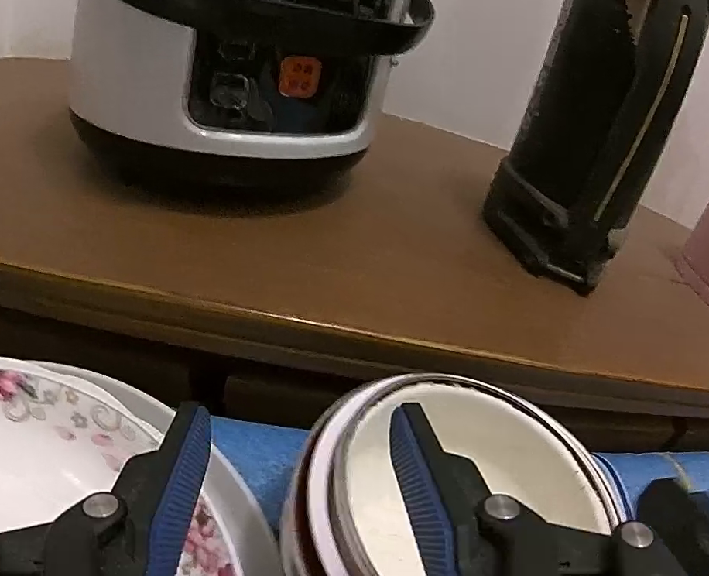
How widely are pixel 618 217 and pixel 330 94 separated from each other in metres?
0.201

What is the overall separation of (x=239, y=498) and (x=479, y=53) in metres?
0.539

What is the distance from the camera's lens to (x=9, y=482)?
5.09 inches

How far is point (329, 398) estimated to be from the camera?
0.768ft

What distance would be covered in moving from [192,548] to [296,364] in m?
0.105

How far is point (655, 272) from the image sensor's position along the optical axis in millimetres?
415

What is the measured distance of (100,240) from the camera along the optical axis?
205 mm

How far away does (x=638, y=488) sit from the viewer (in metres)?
0.238

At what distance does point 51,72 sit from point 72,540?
1.722 ft

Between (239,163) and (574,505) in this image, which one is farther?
(239,163)

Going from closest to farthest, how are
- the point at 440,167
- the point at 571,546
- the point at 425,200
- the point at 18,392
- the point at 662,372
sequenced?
the point at 571,546
the point at 18,392
the point at 662,372
the point at 425,200
the point at 440,167

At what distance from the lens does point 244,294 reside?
0.207 m

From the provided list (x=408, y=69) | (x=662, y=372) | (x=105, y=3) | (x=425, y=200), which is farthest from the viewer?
(x=408, y=69)

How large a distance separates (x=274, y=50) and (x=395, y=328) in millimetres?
144

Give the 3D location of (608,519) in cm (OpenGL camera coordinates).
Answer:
(9.6, -8.4, -14.3)

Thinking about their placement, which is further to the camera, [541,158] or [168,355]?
[541,158]

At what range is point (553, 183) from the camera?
0.974ft

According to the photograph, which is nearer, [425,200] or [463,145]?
[425,200]

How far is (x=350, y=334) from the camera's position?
0.210 m

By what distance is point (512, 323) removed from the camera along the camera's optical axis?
256mm

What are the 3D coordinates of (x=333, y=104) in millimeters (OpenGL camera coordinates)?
(-9, 99, -244)

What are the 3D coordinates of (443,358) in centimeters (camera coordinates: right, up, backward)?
(4.2, -3.3, -22.1)

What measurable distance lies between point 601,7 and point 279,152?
0.748ft
